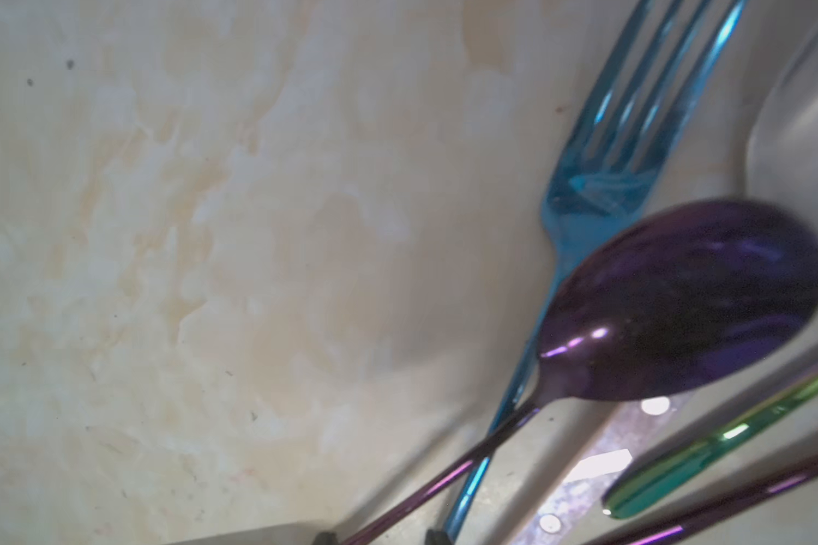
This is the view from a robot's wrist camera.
For a time-of-flight sensor at the lens, would the pearly flat handle seen at 567,493 or the purple spoon seen at 685,304 return its echo later? Answer the purple spoon seen at 685,304 or the pearly flat handle seen at 567,493.
the pearly flat handle
Which direction, left or right from the camera's perspective, does the blue fork seen at 606,169 travel if someone pushes it directly toward the green iridescent handle seen at 750,430?
right
In a selfie-style mirrored version of this photo, is the green iridescent handle seen at 750,430 on the right side?
no
With the gripper at the image centre, which of its sides is more likely to bump the purple handle seen at 720,509, left or right?
right
Suppose the pearly flat handle seen at 567,493 leans over sideways onto the purple handle seen at 720,509. Which side of the pearly flat handle seen at 567,493 should be propped, right or left, camera's view?
right
Which vertical edge of the picture, right or left, is nearest to the purple spoon seen at 685,304?
right
